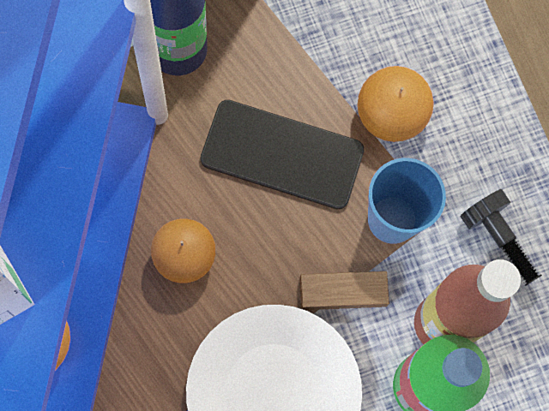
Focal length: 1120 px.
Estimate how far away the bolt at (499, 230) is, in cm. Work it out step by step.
True size ≈ 9.2 cm
Edges: (479, 200), (533, 281)
Size in pixels = sqrt((533 - 479)^2 + (281 - 200)^2) = 97 px
Distance = focal length * true size / size in pixels = 1120 * 9.2 / 97 = 106.2 cm
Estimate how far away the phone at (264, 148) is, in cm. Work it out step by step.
True size ≈ 15.1 cm
Edges: (210, 131), (355, 177)
Size in pixels = sqrt((355 - 210)^2 + (177 - 131)^2) = 152 px
Distance = focal length * true size / size in pixels = 1120 * 15.1 / 152 = 111.3 cm
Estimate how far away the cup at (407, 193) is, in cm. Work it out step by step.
True size ≈ 7.4 cm
Edges: (407, 158), (407, 239)
Size in pixels = 239 - 158 = 81 px
Distance = focal length * true size / size in pixels = 1120 * 7.4 / 81 = 102.3 cm
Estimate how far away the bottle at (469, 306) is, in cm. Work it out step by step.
True size ≈ 5.8 cm
Edges: (444, 279), (492, 330)
Size in pixels = sqrt((492 - 444)^2 + (330 - 279)^2) = 70 px
Distance = focal length * true size / size in pixels = 1120 * 5.8 / 70 = 92.8 cm
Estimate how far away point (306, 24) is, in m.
1.155
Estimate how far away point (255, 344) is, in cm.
106.5
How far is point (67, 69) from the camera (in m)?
0.846
